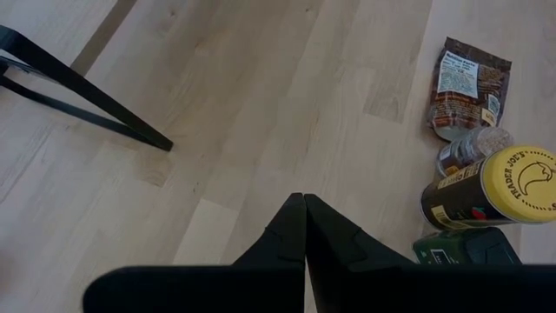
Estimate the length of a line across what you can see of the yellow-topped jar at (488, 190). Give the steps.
Actual size ≈ 4.5 cm
Edges: (486, 158), (491, 224)
Size in pixels = √((491 − 486)² + (224 − 158)²) = 66 px
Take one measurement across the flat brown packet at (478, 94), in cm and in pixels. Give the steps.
Actual size ≈ 7.3 cm
Edges: (432, 85), (504, 99)
Size in pixels = √((504 − 432)² + (99 − 85)²) = 73 px
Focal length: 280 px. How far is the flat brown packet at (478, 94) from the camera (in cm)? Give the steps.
Distance from the camera = focal length × actual size / size in pixels = 280 × 7.3 / 73 = 28.0 cm
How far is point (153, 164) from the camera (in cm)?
30.0
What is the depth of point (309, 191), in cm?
28.4
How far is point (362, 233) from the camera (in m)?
0.073
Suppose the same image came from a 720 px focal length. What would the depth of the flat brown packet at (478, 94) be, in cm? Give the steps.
Distance from the camera = focal length × actual size / size in pixels = 720 × 7.3 / 73 = 72.0 cm
